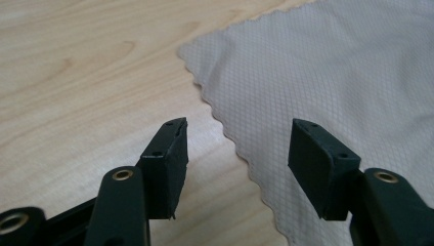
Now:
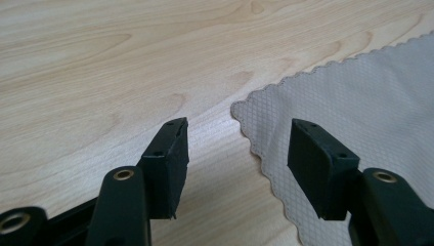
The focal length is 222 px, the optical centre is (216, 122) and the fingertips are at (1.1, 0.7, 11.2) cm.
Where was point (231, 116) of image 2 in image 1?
[177, 56]
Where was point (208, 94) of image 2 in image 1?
[156, 41]
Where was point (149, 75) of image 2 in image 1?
[103, 27]
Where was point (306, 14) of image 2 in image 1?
out of view
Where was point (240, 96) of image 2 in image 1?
[187, 40]
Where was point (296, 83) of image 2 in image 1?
[240, 28]
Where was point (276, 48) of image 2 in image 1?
[224, 2]
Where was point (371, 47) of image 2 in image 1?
out of view
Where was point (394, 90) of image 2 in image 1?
[335, 31]
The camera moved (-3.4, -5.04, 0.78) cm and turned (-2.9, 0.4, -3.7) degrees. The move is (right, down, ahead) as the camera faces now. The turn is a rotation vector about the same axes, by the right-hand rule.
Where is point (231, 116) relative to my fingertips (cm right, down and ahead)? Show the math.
Same point in image 1: (177, 56)
Lens distortion: small
Corrected for the turn = (177, 56) rotated by (2.9, -0.4, 3.7) degrees = (180, 41)
Parallax in y = 41 - 116 = -75 px
Pixels from centre = 41 - 122 = -81 px
Depth = (focal length * move down - pixels from centre * move ahead) / parallax = (222 * (-5.04) - (-81) * 0.78) / (-75) = (-1118.88 - (-63.18)) / (-75) = -1055.7 / (-75) = 14.1 cm
Right of the camera = (x - centre x) * depth / focal length = (231 - 216) * 14.1 / 222 = 1.0 cm
Down from the camera = (y - centre y) * depth / focal length = (116 - 122) * 14.1 / 222 = -0.4 cm
Offset = (right, down, depth) - fingertips = (1.0, -0.4, 14.1) - (1.1, 0.7, 11.2) = (-0.1, -1.1, 2.9) cm
Is that point where the fingertips would close? no
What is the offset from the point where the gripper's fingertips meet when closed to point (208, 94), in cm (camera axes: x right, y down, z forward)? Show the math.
Same point in image 1: (156, 41)
Lens distortion: small
Corrected for the turn = (156, 41) rotated by (2.9, -0.4, 3.7) degrees = (159, 24)
Parallax in y = 24 - 94 = -70 px
Pixels from centre = 24 - 122 = -98 px
Depth = (focal length * move down - pixels from centre * move ahead) / parallax = (222 * (-5.04) - (-98) * 0.78) / (-70) = (-1118.88 - (-76.44)) / (-70) = -1042.44 / (-70) = 14.9 cm
Right of the camera = (x - centre x) * depth / focal length = (208 - 216) * 14.9 / 222 = -0.5 cm
Down from the camera = (y - centre y) * depth / focal length = (94 - 122) * 14.9 / 222 = -1.9 cm
Offset = (right, down, depth) - fingertips = (-0.5, -1.9, 14.9) - (1.1, 0.7, 11.2) = (-1.6, -2.6, 3.7) cm
Is that point where the fingertips would close? no
